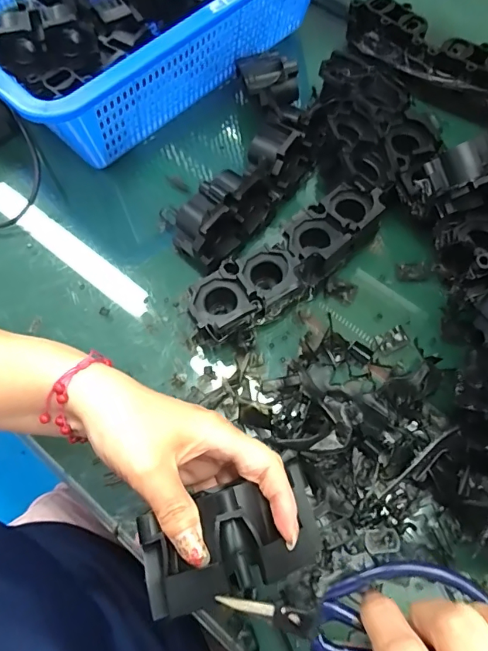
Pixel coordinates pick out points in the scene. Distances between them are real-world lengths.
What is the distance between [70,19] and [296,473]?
0.472 m

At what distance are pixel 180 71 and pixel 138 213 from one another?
165mm

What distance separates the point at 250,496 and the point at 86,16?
0.543 metres

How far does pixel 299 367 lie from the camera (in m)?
0.391

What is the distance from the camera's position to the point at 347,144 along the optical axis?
16.57 inches

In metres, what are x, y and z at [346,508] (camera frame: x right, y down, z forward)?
(0.078, 0.139, 0.348)

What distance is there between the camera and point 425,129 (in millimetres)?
443

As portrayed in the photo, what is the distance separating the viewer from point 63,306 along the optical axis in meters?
0.437

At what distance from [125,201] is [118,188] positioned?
0.058 ft

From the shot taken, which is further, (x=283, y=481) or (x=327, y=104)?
(x=327, y=104)

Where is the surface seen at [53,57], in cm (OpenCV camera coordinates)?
(-20.0, -28.1, 48.0)

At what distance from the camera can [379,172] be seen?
0.426 metres

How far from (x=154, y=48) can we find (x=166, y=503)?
35.8 centimetres

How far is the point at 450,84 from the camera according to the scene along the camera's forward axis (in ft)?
1.578

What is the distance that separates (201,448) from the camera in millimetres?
253

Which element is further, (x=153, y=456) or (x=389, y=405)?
(x=389, y=405)

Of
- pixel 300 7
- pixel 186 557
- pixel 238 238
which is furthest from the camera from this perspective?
pixel 300 7

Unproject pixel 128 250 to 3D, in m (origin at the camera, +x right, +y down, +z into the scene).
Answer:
(-0.144, -0.093, 0.573)

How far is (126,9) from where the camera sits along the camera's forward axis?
51.8 centimetres

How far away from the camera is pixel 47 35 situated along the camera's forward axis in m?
0.457

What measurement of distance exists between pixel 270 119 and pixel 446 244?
8.18 inches

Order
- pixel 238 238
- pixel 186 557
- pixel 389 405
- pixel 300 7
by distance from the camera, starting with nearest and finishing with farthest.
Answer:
pixel 186 557 → pixel 389 405 → pixel 238 238 → pixel 300 7

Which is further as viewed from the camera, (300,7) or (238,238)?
(300,7)
